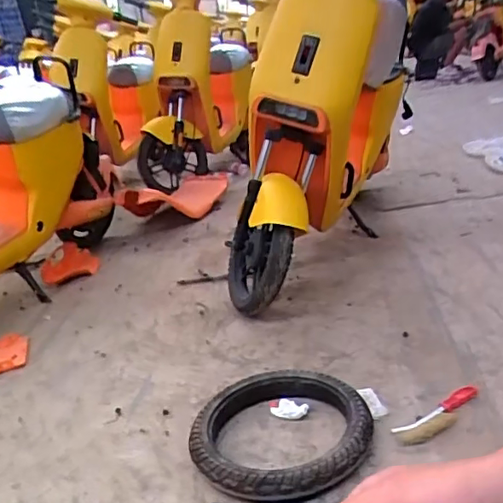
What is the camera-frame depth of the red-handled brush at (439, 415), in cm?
113.2
